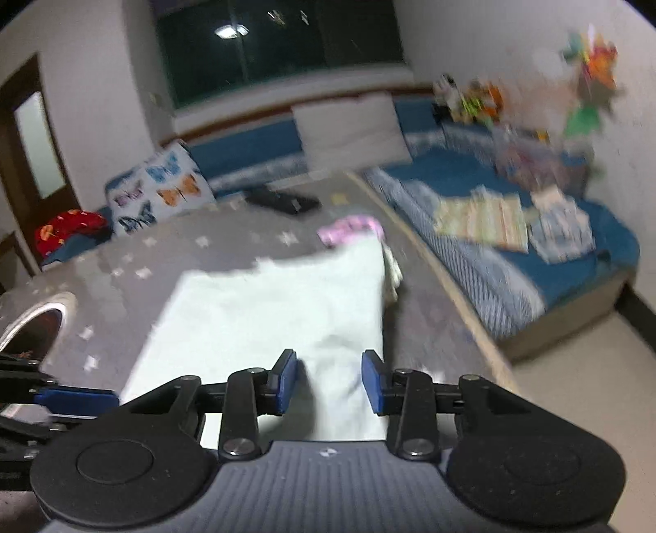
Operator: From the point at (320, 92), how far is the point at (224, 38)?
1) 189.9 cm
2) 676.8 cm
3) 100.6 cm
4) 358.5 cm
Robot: 3)
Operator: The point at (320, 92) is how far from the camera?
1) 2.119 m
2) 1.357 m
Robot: 1)
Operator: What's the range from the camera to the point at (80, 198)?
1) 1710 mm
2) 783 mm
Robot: 1)
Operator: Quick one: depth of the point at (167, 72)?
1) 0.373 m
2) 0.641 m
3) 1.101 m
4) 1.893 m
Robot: 4)
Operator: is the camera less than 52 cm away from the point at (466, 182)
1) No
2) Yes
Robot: 1)
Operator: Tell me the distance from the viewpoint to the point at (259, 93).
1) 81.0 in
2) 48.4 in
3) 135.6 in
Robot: 1)
